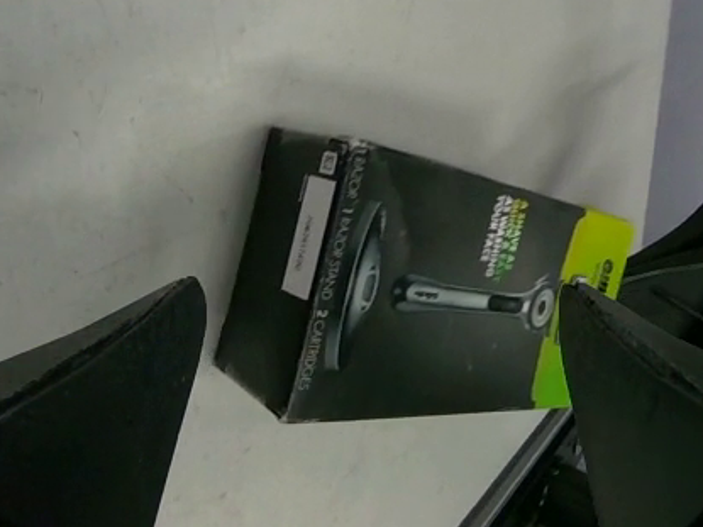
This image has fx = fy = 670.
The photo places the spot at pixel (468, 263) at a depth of 264mm.
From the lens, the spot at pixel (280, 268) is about 237mm away.
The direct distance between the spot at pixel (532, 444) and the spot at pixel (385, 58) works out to 409mm.
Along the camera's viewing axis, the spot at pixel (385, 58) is 299mm out.
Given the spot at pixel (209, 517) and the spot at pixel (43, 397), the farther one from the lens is the spot at pixel (209, 517).
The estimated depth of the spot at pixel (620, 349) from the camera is 104mm.
